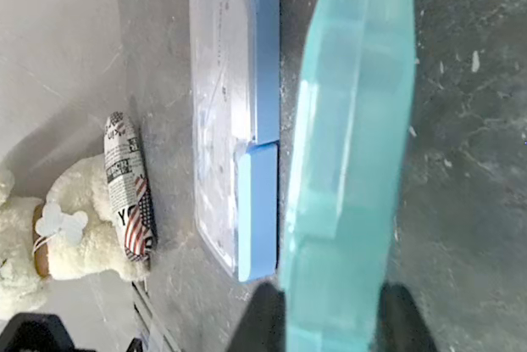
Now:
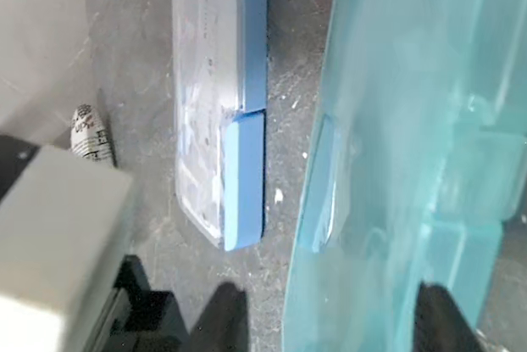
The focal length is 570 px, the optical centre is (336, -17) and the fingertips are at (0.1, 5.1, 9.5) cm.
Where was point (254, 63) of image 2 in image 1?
[266, 93]
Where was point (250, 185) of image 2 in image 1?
[263, 217]
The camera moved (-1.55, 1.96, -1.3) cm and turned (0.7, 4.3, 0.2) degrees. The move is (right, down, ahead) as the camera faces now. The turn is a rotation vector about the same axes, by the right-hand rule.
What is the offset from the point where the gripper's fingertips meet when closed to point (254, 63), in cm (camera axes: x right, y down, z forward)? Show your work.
In image 1: (266, 93)
Lens distortion: small
Without the rotation = (266, 93) rotated by (-0.7, -4.3, -0.2) degrees = (222, 102)
Parallax in y = 102 − 63 = 39 px
Pixels from centre = 102 − (-17) = 119 px
Depth = (focal length × move down − pixels from centre × move ahead) / parallax = (570 × 1.96 − 119 × (-1.3)) / 39 = (1117.2 − (-154.7)) / 39 = 1271.9 / 39 = 32.6 cm
Right of the camera ≈ -4.7 cm
Down from the camera ≈ 4.3 cm
From the fingertips = (right, down, depth) − fingertips = (-4.7, 4.3, 32.6) − (0.1, 5.1, 9.5) = (-4.8, -0.8, 23.1) cm
Is that point where the fingertips would close? no
